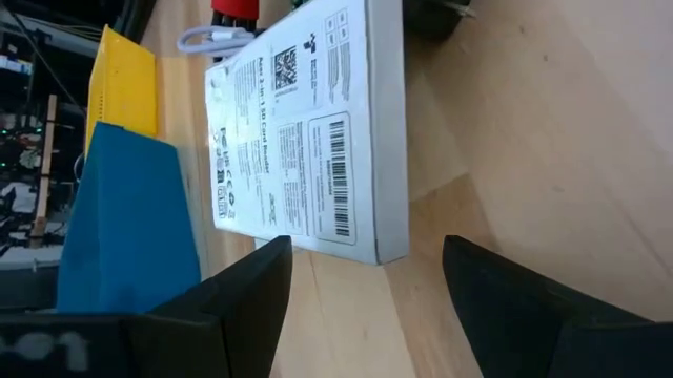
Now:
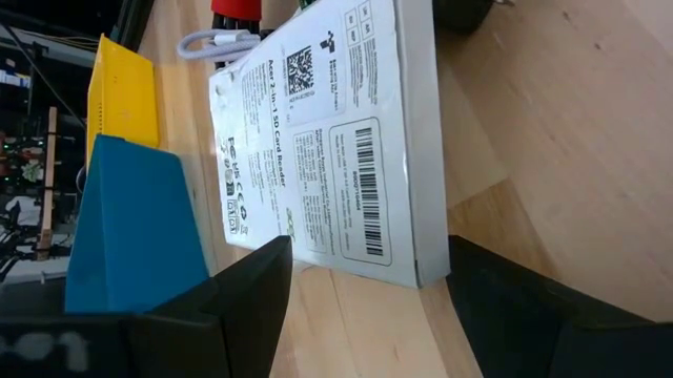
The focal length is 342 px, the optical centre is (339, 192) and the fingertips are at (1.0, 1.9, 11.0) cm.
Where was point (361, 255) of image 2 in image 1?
[331, 236]
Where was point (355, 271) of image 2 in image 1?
[326, 251]
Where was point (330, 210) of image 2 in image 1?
[307, 195]
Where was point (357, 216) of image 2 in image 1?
[328, 201]
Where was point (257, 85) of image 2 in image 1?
[247, 80]
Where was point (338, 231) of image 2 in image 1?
[312, 214]
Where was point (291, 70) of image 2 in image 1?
[278, 67]
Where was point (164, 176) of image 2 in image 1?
[160, 165]
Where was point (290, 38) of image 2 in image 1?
[278, 38]
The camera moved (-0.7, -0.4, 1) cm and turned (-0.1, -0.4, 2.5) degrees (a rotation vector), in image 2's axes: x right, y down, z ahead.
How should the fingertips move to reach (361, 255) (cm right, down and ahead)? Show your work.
In image 1: (331, 236)
Lens distortion: small
Corrected for the turn = (331, 236) rotated by (0.1, 0.4, -2.5) degrees = (335, 236)
Disparity in x = 335 - 361 = -26 px
Pixels from centre = 335 - 339 = -4 px
Depth = (focal length * move right - pixels from centre * move ahead) / disparity = (342 * (-0.7) - (-4) * 1) / (-26) = (-239.4 - (-4)) / (-26) = -235.4 / (-26) = 9.1 cm
Right of the camera = (x - centre x) * depth / focal length = (361 - 339) * 9.1 / 342 = 0.6 cm
Down from the camera = (y - centre y) * depth / focal length = (255 - 192) * 9.1 / 342 = 1.7 cm
Offset = (right, down, depth) - fingertips = (0.6, 1.7, 9.1) - (1.0, 1.9, 11.0) = (-0.4, -0.2, -1.9) cm
Between the fingers? yes
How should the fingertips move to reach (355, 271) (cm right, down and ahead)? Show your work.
In image 1: (326, 251)
Lens distortion: small
Corrected for the turn = (326, 251) rotated by (0.1, 0.4, -2.5) degrees = (331, 251)
Disparity in x = 331 - 355 = -24 px
Pixels from centre = 331 - 339 = -8 px
Depth = (focal length * move right - pixels from centre * move ahead) / disparity = (342 * (-0.7) - (-8) * 1) / (-24) = (-239.4 - (-8)) / (-24) = -231.4 / (-24) = 9.6 cm
Right of the camera = (x - centre x) * depth / focal length = (355 - 339) * 9.6 / 342 = 0.4 cm
Down from the camera = (y - centre y) * depth / focal length = (271 - 192) * 9.6 / 342 = 2.2 cm
Offset = (right, down, depth) - fingertips = (0.4, 2.2, 9.6) - (1.0, 1.9, 11.0) = (-0.6, 0.3, -1.4) cm
Between the fingers? yes
